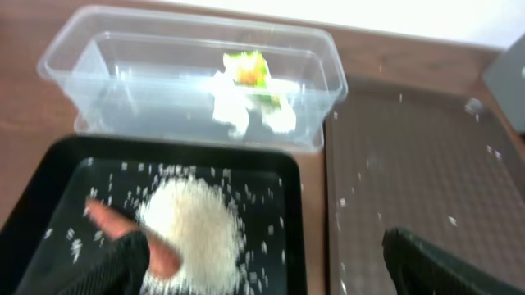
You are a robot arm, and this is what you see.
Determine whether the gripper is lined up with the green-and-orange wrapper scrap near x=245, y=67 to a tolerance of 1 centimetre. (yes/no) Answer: No.
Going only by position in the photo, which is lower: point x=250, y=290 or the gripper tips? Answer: Point x=250, y=290.
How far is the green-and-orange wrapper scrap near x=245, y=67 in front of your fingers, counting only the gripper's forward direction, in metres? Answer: 0.314 metres.
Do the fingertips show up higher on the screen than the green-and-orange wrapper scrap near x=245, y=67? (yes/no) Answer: No.
